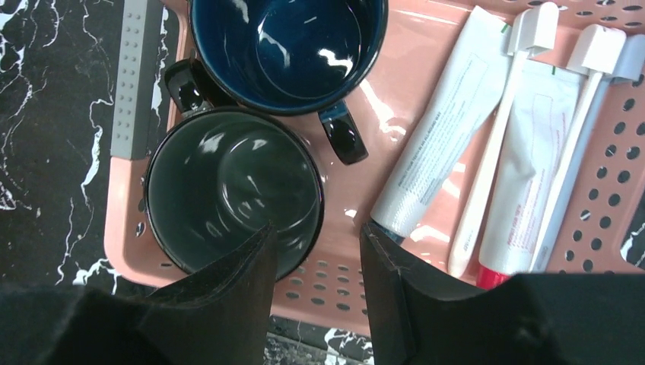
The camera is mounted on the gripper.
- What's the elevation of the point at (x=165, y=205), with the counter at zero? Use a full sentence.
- Relative to the counter, the height of the point at (x=165, y=205) is 0.084 meters.
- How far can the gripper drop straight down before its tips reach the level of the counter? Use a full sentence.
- To bring its tips level with the counter, the hand must descend 0.100 meters.
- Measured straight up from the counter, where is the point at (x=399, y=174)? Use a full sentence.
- Measured up from the counter, the point at (x=399, y=174) is at 0.022 meters.
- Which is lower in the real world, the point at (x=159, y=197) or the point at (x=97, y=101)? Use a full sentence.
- The one that's lower is the point at (x=97, y=101).
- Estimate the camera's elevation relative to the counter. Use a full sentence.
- The camera is 0.243 meters above the counter.
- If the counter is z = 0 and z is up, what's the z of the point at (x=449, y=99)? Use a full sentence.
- Measured up from the counter, the point at (x=449, y=99) is at 0.019 meters.
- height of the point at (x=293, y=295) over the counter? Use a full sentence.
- Relative to the counter, the height of the point at (x=293, y=295) is 0.070 meters.
